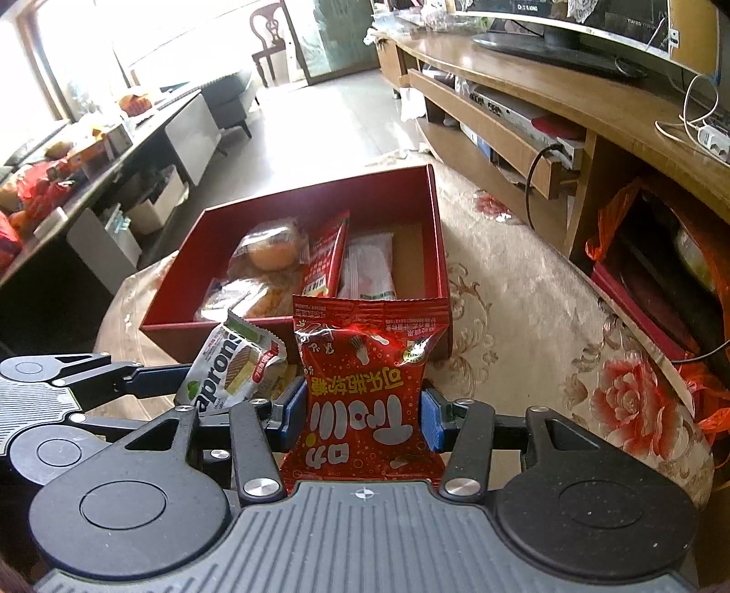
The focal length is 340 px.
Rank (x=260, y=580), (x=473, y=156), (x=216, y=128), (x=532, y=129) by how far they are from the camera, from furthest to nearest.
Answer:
(x=216, y=128)
(x=473, y=156)
(x=532, y=129)
(x=260, y=580)

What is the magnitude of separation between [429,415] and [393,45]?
55.40 inches

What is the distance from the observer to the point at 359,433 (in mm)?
123

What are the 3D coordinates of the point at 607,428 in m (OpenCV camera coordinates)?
(0.180, 0.089, 0.193)

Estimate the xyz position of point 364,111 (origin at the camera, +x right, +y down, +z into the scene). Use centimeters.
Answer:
(-0.1, -97.6, 148.6)

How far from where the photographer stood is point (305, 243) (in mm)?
340

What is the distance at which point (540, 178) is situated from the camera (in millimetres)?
370

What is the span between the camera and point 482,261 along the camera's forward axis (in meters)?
0.313

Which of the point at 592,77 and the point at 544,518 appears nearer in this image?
the point at 544,518

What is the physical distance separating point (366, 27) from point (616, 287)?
2762 millimetres

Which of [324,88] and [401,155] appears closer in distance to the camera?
[401,155]

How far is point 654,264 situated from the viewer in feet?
1.039

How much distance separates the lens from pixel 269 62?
8.638 ft

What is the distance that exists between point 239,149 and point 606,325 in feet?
5.738

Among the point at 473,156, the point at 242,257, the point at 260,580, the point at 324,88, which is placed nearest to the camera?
the point at 260,580

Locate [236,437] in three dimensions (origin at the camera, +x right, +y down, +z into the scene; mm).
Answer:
(-31, 32, 75)

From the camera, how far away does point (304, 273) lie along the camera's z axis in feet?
1.103

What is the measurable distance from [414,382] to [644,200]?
411mm

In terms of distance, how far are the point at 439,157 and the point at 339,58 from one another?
216.9 cm

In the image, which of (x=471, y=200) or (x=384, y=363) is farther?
(x=471, y=200)

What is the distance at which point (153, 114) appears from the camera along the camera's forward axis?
4.029 ft

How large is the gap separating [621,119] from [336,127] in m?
1.383

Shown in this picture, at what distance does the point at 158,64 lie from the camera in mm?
2393
